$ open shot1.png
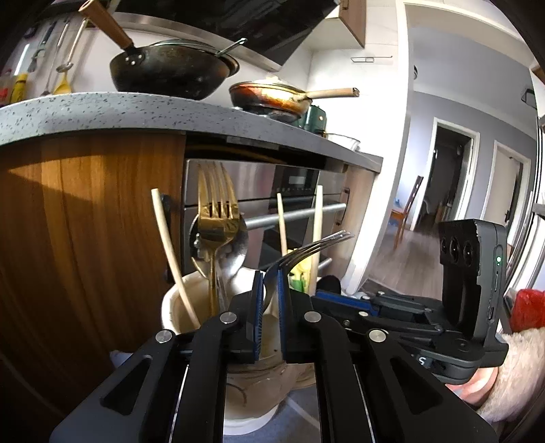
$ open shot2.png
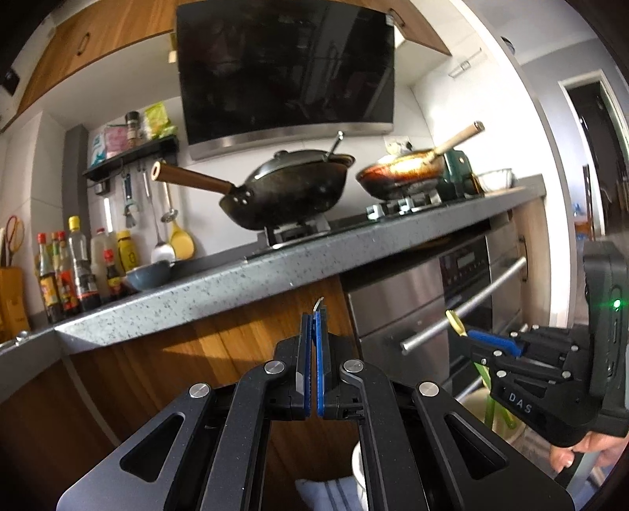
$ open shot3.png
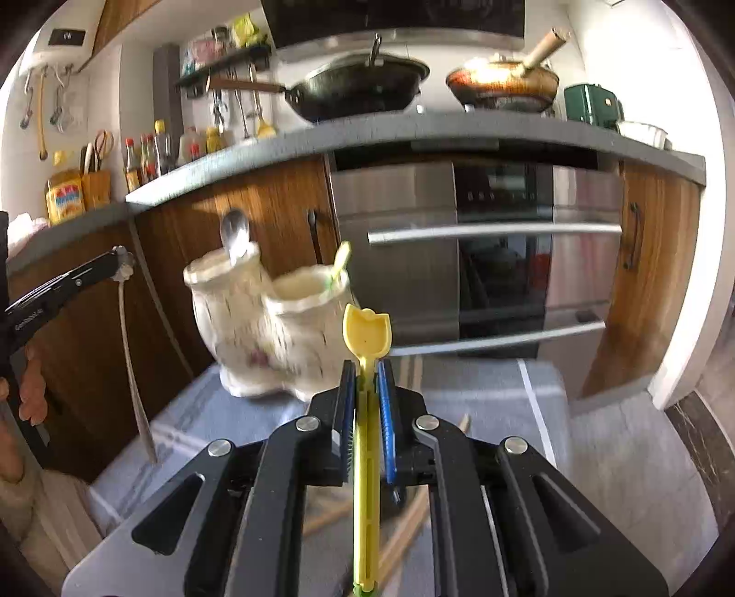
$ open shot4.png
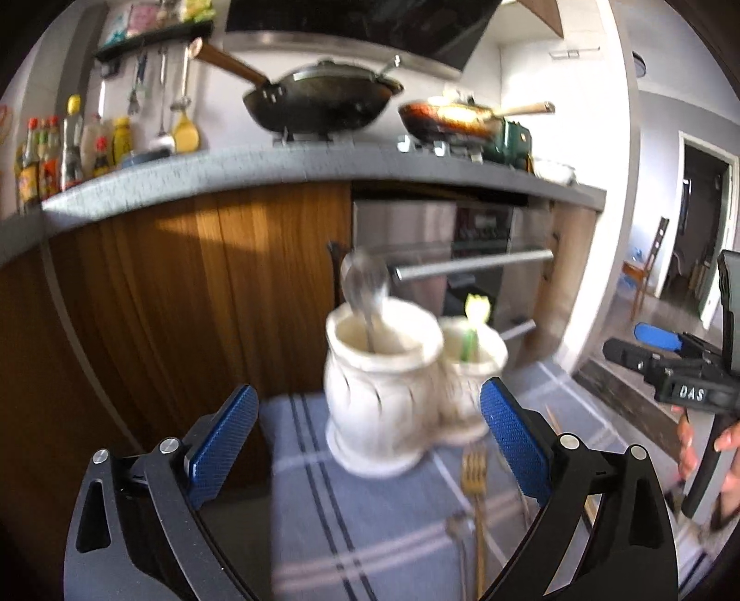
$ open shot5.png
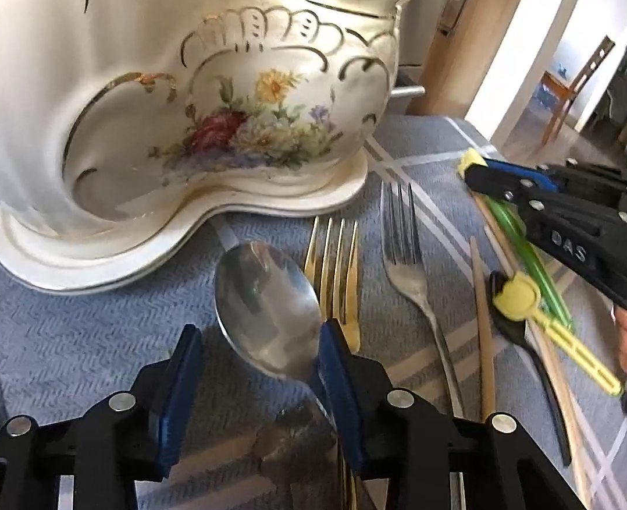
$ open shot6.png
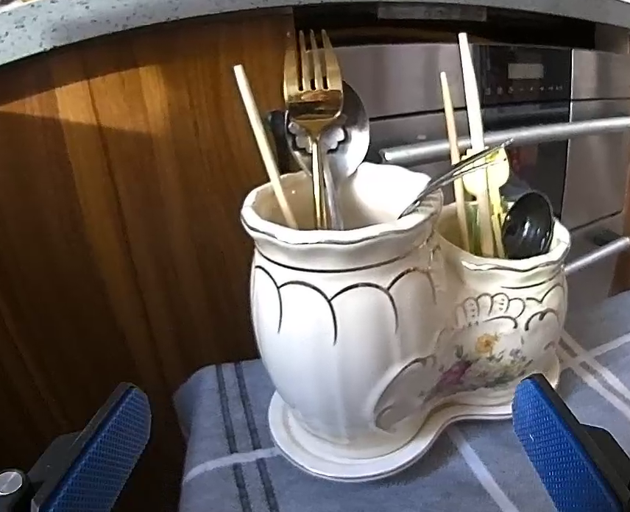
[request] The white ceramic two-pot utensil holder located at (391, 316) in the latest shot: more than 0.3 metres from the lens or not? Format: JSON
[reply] {"answer": false}
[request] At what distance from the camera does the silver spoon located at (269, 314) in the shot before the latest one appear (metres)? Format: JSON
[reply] {"answer_m": 0.116}
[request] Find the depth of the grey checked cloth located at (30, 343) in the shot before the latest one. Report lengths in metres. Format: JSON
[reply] {"answer_m": 0.101}
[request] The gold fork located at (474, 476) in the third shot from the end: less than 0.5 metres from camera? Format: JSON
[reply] {"answer": true}
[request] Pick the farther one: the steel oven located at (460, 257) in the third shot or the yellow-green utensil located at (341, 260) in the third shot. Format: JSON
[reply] {"answer": "steel oven"}
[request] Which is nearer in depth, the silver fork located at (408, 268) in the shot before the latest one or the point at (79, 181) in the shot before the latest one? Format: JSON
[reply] {"answer": "point at (79, 181) in the shot before the latest one"}
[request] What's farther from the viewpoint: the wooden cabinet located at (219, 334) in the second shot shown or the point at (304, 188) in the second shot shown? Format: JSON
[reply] {"answer": "point at (304, 188) in the second shot shown"}
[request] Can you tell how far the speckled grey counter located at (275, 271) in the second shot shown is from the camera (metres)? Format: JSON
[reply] {"answer_m": 0.289}
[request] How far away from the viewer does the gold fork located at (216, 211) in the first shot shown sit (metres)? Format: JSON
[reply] {"answer_m": 0.119}
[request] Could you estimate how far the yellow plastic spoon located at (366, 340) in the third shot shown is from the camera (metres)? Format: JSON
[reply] {"answer_m": 0.129}
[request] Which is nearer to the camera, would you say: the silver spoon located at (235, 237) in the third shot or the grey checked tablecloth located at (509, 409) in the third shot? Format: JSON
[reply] {"answer": "grey checked tablecloth"}
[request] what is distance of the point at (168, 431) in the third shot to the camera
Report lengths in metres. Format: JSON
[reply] {"answer_m": 0.242}
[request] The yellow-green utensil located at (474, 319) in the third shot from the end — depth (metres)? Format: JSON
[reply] {"answer_m": 0.279}
